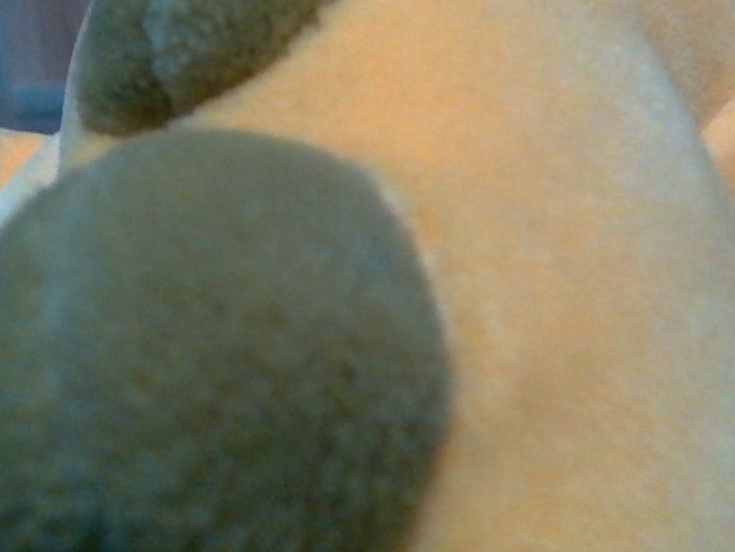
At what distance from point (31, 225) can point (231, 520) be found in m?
0.027

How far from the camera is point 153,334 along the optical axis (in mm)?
51

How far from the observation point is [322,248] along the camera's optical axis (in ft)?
0.187

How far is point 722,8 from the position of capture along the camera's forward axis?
11.2 cm

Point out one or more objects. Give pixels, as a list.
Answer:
- plush toy (562, 282)

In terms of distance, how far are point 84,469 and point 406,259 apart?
0.028 metres

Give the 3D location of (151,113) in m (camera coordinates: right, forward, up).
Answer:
(-0.020, 0.068, 0.015)

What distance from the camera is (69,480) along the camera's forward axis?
4.9 cm

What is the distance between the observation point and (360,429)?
5.5cm

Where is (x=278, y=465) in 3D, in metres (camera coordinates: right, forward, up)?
(-0.006, 0.053, -0.013)

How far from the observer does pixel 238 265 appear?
54mm

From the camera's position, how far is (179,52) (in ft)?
0.213

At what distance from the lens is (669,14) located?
0.339 feet
